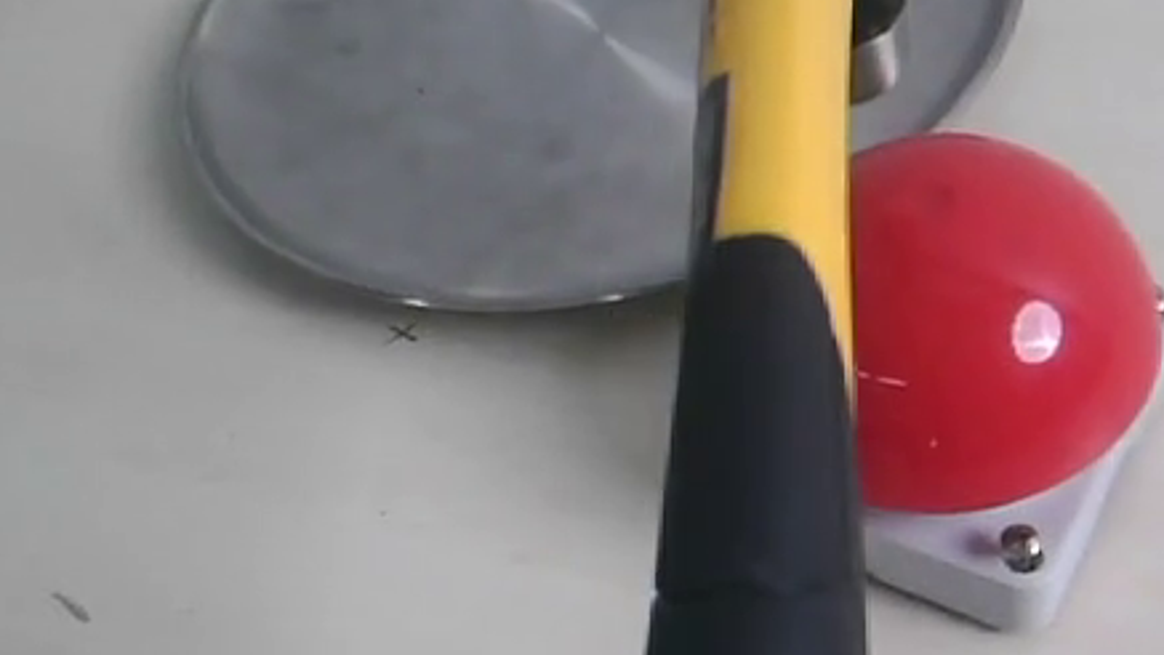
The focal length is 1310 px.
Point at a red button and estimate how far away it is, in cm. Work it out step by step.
Pixel: (1008, 299)
Endpoints: (1003, 143), (1011, 503)
Size in the image = sqrt((1011 - 1003)**2 + (503 - 143)**2) = 360 px
Actual size ~ 7.4 cm
Distance from the camera = focal length * actual size / size in the image = 1310 * 7.4 / 360 = 26.9 cm
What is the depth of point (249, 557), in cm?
32.3
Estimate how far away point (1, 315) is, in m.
0.38
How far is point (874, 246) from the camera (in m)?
0.25
